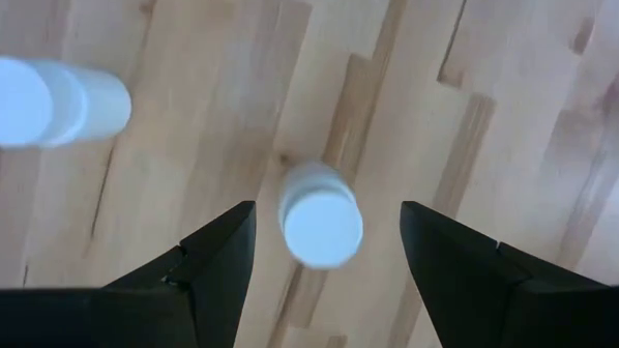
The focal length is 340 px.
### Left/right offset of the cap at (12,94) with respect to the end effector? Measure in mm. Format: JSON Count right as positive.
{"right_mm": -126}

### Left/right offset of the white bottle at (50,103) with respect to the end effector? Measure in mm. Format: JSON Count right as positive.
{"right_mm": -113}

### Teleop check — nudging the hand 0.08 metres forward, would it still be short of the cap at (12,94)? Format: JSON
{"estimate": false}

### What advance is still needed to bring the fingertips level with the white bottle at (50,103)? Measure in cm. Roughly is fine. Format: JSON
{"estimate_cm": 4}

